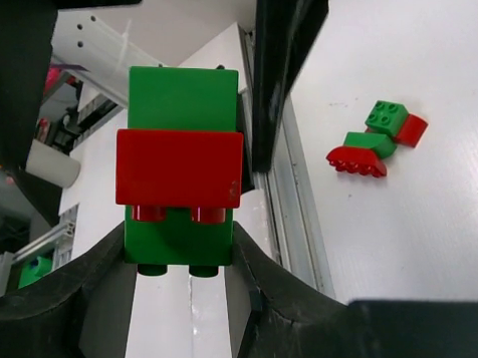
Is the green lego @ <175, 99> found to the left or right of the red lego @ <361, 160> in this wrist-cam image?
left
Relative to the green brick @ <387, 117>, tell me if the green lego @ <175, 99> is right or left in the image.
left
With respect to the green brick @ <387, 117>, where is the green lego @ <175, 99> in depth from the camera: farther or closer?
closer
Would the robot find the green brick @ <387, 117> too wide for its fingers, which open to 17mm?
yes
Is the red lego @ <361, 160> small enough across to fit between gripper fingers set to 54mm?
yes
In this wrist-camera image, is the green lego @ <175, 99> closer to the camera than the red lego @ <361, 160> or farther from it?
closer
